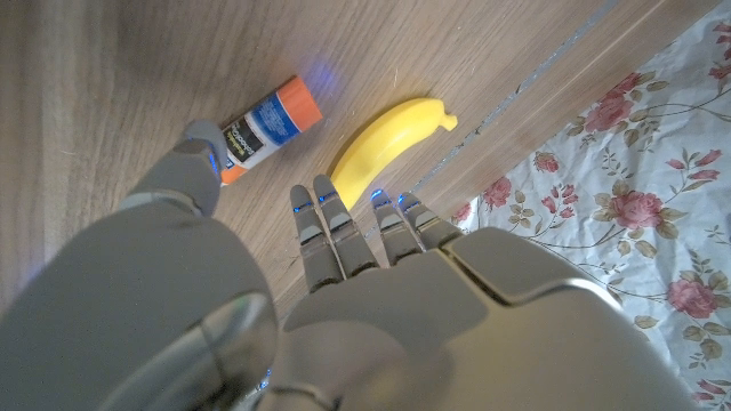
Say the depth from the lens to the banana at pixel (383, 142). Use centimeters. approximately 21.7 centimeters
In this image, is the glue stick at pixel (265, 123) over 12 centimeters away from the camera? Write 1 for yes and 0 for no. 1
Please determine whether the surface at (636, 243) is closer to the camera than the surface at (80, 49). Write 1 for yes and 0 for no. 0
